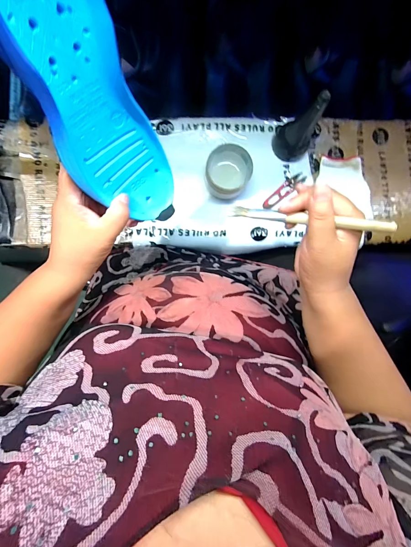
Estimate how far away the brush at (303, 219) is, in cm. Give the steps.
Edges: (231, 212), (397, 228)
Real size parallel to the image plane ≈ 16.1 cm
Size in pixels = sqrt((397 - 231)^2 + (228 - 212)^2) = 167 px
Focal length ≈ 260 px
Distance from the camera = focal length * real size / size in pixels = 260 * 16.1 / 167 = 25.1 cm
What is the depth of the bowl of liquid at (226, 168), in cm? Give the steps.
Edges: (228, 143), (228, 200)
Real size parallel to the image plane ≈ 10.4 cm
Size in pixels = 200 - 143 = 57 px
Distance from the camera = focal length * real size / size in pixels = 260 * 10.4 / 57 = 47.4 cm
